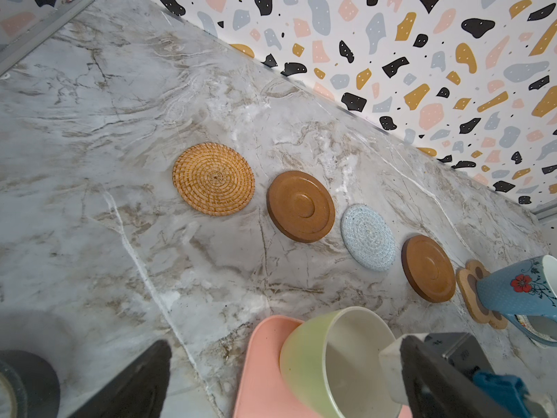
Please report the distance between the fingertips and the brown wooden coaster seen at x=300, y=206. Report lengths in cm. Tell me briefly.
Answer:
26.8 cm from the fingertips.
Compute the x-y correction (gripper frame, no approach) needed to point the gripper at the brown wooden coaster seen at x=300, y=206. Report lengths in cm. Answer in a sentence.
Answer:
The sideways and vertical offset from the gripper's axis to the brown wooden coaster seen at x=300, y=206 is 2.9 cm right and 5.3 cm down.
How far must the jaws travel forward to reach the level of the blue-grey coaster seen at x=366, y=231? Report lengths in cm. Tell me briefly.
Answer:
Roughly 27.2 cm ahead of the tips.
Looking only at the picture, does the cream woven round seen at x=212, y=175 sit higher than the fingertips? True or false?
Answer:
True.
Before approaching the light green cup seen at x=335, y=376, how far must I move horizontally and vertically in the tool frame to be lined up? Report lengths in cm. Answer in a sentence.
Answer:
The sideways and vertical offset from the gripper's axis to the light green cup seen at x=335, y=376 is 5.7 cm right and 16.3 cm down.
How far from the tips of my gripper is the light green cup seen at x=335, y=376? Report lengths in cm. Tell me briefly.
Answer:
About 19.6 cm from the light green cup seen at x=335, y=376.
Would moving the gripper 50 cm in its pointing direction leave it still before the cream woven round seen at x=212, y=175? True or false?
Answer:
False.
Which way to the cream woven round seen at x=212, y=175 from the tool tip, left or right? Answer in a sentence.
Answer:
For the cream woven round seen at x=212, y=175, it's left.
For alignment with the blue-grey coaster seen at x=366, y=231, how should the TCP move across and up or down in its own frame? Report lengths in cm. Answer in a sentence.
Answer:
Aligning the claw with the blue-grey coaster seen at x=366, y=231 in the gripper frame takes 13.8 cm right and 9.9 cm down.
